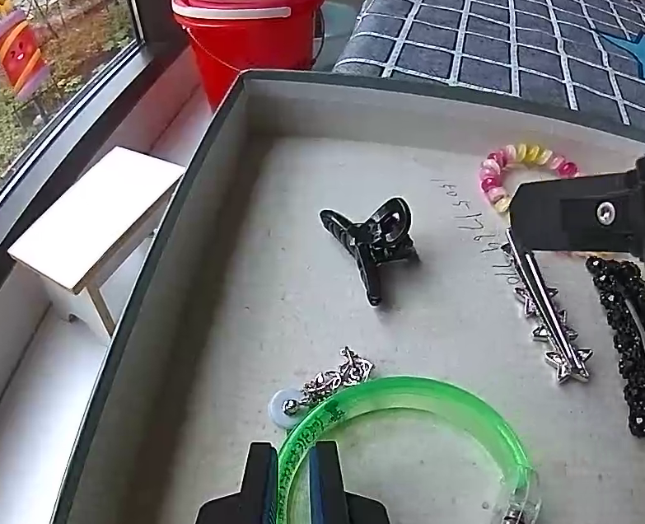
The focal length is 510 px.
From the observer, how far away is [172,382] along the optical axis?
0.516 ft

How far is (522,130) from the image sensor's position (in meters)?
0.228

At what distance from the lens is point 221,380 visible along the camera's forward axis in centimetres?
16.1

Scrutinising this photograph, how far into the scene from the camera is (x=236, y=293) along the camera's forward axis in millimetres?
184

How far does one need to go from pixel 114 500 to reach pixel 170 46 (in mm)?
1257

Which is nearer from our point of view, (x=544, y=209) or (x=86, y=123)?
(x=544, y=209)

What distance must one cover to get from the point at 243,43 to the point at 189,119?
1.062 feet

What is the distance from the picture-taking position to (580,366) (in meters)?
0.158

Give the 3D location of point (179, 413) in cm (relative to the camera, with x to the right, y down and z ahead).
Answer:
(-4.6, 4.8, 15.3)

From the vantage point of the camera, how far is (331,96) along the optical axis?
9.12 inches

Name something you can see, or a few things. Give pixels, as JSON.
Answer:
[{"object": "translucent green plastic bangle", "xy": [422, 415]}]

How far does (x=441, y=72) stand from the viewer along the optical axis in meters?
0.301

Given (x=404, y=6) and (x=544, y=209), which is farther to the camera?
(x=404, y=6)

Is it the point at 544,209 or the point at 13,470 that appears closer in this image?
the point at 544,209

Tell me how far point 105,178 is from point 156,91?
1.367 ft

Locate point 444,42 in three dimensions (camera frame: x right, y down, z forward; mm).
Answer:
(86, -157, 331)

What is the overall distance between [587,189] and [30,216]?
0.888 meters

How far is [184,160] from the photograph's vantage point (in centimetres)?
113.6
